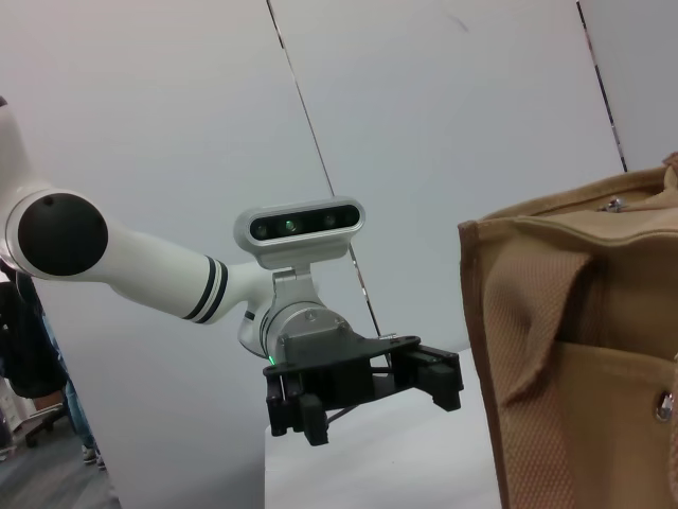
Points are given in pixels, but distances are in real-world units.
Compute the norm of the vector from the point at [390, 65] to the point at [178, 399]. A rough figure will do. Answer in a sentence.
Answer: I'd say 52 centimetres.
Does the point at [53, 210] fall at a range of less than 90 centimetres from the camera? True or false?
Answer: True.
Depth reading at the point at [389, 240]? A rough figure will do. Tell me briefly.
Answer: About 86 centimetres.
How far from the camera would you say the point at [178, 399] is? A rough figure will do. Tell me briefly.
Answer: 84 centimetres or so.
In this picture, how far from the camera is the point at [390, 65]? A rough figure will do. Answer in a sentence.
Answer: It's roughly 85 centimetres from the lens.
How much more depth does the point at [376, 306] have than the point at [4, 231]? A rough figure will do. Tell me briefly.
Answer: About 41 centimetres further away.
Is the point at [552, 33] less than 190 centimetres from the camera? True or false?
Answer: True.
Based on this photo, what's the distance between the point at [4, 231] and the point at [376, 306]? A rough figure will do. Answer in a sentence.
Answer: My estimate is 51 centimetres.
